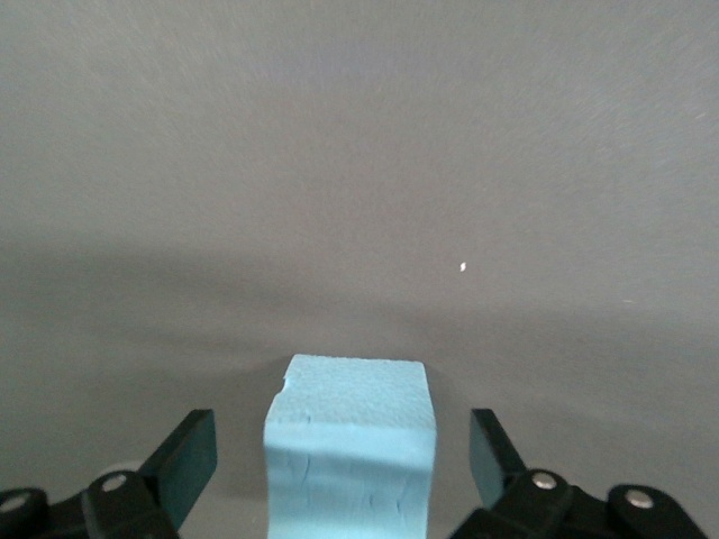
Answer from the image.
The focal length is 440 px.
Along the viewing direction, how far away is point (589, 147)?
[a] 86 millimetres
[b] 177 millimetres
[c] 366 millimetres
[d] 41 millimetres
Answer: b
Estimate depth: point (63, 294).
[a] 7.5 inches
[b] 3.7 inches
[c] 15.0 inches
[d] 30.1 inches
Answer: a
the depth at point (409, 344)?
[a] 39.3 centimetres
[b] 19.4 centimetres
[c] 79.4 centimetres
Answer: b
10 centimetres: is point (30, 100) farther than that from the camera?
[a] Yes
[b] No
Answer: a
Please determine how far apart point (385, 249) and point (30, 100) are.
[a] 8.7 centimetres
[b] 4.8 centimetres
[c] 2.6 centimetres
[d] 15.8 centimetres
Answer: d
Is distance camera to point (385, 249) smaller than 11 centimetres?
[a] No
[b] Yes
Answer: a
